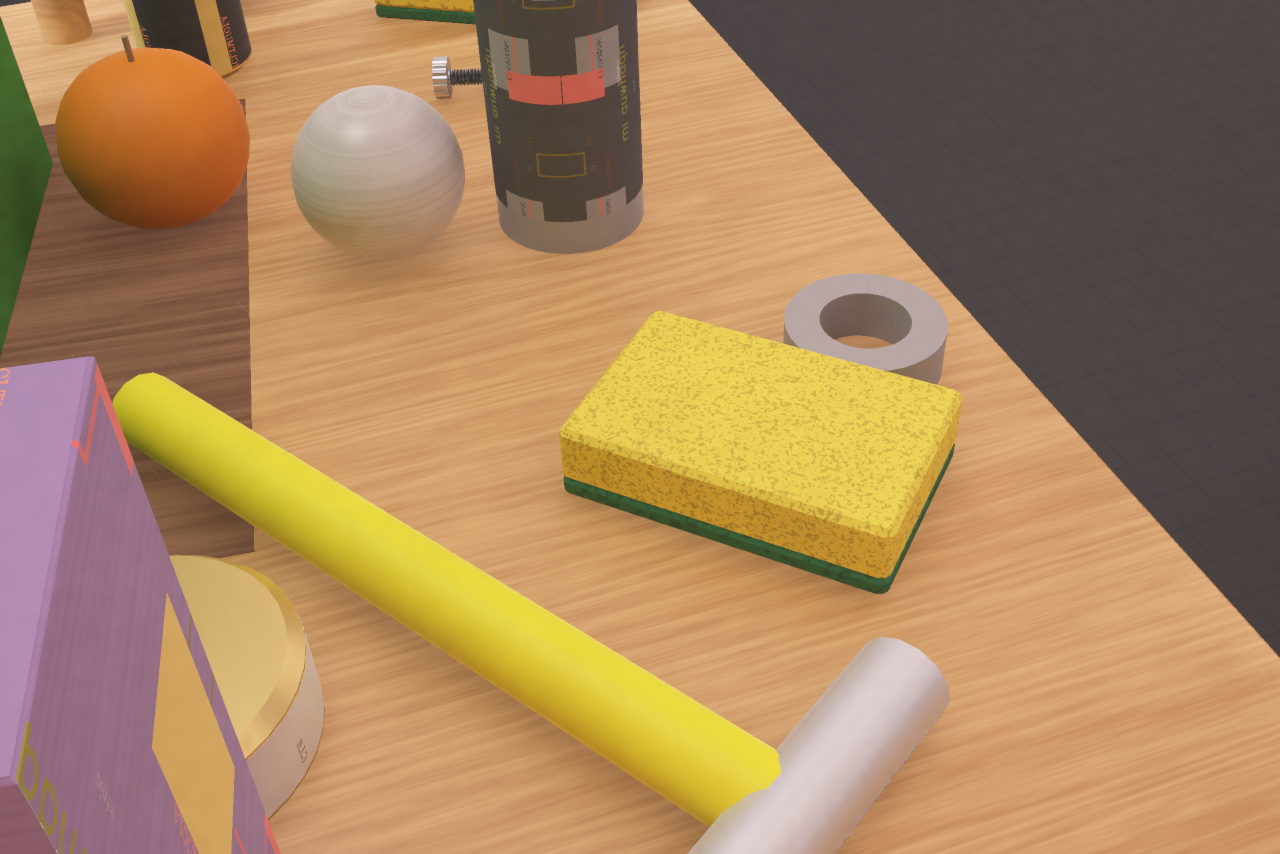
the sponge @ (764, 448) depth = 0.420 metres
real distance the sponge @ (764, 448) to point (459, 592) = 0.104 metres
3D distance between point (149, 1) and the ball @ (377, 172) = 0.213 metres
